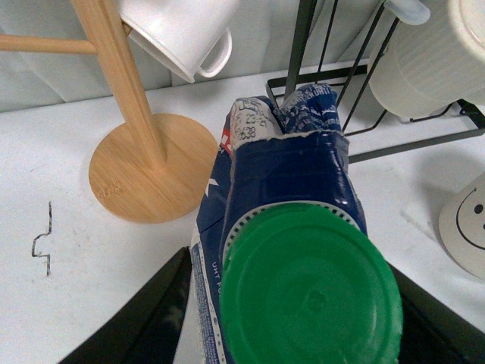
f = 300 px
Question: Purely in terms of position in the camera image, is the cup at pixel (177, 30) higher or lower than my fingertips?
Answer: higher

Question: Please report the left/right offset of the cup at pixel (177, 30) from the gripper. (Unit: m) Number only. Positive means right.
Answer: -0.048

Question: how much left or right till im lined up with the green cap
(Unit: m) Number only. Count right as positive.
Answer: 0.004

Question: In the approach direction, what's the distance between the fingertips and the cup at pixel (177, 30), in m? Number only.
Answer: 0.130

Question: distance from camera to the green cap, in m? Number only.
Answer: 0.055

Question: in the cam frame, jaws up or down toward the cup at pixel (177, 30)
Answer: up

